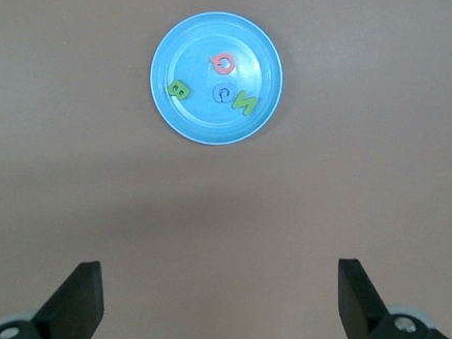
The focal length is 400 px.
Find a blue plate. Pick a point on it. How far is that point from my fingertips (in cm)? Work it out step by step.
Where the fingertips would meet: at (220, 267), depth ≈ 16.4 cm
Blue plate: at (215, 73), depth ≈ 61.7 cm
Forward = object depth - fingertip depth = 61.7 - 16.4 = 45.3 cm
Right of the fingertips ≈ -3.7 cm
Down from the fingertips ≈ -13.3 cm
Straight-line distance = sqrt(forward^2 + right^2 + down^2) = sqrt(45.3^2 + (-3.7)^2 + (-13.3)^2) = 47.4 cm
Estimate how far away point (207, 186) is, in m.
0.633
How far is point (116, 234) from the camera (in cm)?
64.3
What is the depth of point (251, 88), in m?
0.616
